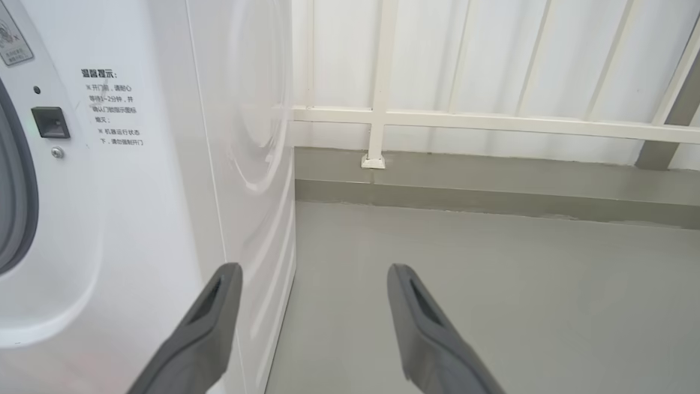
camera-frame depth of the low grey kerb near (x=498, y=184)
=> I'd say 116.7 centimetres.
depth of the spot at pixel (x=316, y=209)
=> I'd say 111.8 centimetres.
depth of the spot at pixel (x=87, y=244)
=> I'd say 28.6 centimetres.
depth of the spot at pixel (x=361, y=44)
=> I'd say 120.6 centimetres.
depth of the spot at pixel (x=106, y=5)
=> I'd say 19.5 centimetres.
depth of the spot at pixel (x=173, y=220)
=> I'd say 25.3 centimetres.
